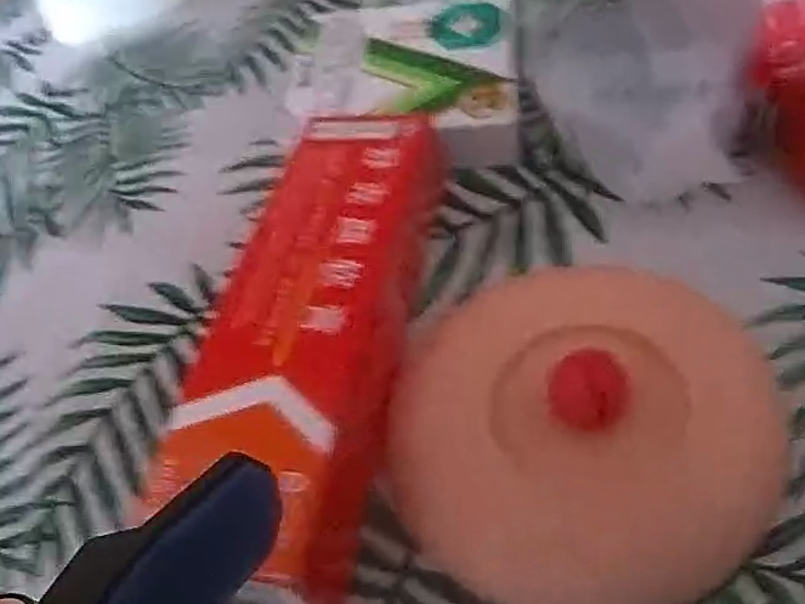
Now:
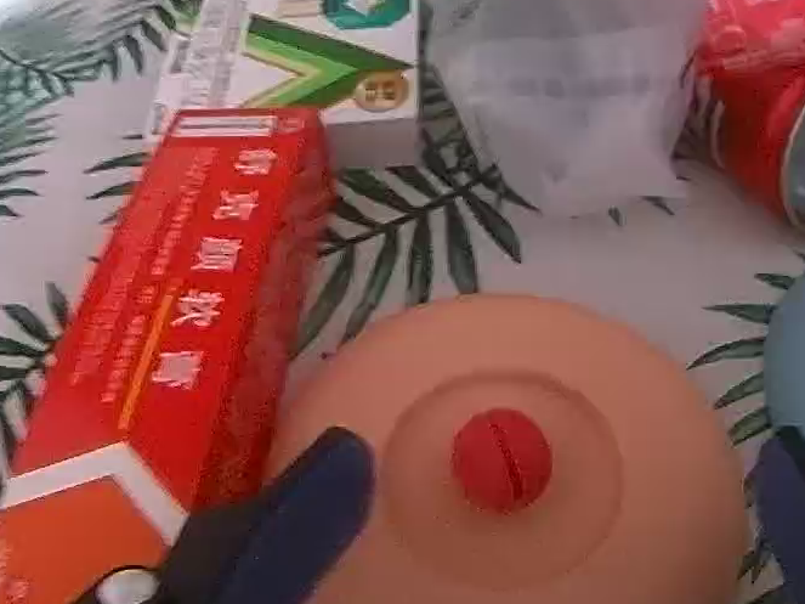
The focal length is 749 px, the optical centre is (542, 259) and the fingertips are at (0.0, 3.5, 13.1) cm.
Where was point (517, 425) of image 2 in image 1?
[600, 367]
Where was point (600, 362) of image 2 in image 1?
[671, 320]
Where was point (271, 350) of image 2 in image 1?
[398, 309]
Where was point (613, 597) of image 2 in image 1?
[677, 506]
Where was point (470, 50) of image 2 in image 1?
[559, 66]
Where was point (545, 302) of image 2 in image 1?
[625, 272]
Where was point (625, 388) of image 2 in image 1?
[692, 341]
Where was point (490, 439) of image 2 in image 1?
[577, 377]
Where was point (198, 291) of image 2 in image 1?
[341, 259]
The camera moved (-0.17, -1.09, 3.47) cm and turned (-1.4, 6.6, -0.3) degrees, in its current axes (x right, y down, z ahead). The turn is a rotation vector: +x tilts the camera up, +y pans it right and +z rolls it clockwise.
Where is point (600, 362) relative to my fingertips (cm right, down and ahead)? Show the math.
Match in image 1: (671, 320)
Lens distortion: small
With the camera's turn undone = (671, 320) rotated by (1.4, -6.6, 0.3) degrees = (583, 301)
Disparity in y = 301 - 362 = -61 px
Pixels from centre = 301 - 259 = 42 px
Depth = (focal length · move down - pixels from centre · move ahead) / disparity = (749 · (-1.09) - 42 · 3.47) / (-61) = (-816.41 - 145.74) / (-61) = -962.15 / (-61) = 15.8 cm
Right of the camera = (x - centre x) · depth / focal length = (600 - 542) · 15.8 / 749 = 1.2 cm
Down from the camera = (y - centre y) · depth / focal length = (362 - 259) · 15.8 / 749 = 2.2 cm
From the fingertips = (right, down, depth) - fingertips = (1.2, 2.2, 15.8) - (0.0, 3.5, 13.1) = (1.2, -1.3, 2.7) cm
Is that point where the fingertips would close? no
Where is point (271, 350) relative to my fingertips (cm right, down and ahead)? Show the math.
Match in image 1: (398, 309)
Lens distortion: small
With the camera's turn undone = (398, 309) rotated by (1.4, -6.6, 0.3) degrees = (306, 291)
Disparity in y = 291 - 350 = -59 px
Pixels from centre = 291 - 259 = 32 px
Depth = (focal length · move down - pixels from centre · move ahead) / disparity = (749 · (-1.09) - 32 · 3.47) / (-59) = (-816.41 - 111.04) / (-59) = -927.45 / (-59) = 15.7 cm
Right of the camera ≈ -6.0 cm
Down from the camera ≈ 2.0 cm
From the fingertips = (right, down, depth) - fingertips = (-6.0, 2.0, 15.7) - (0.0, 3.5, 13.1) = (-6.0, -1.5, 2.6) cm
Is that point where the fingertips would close? no
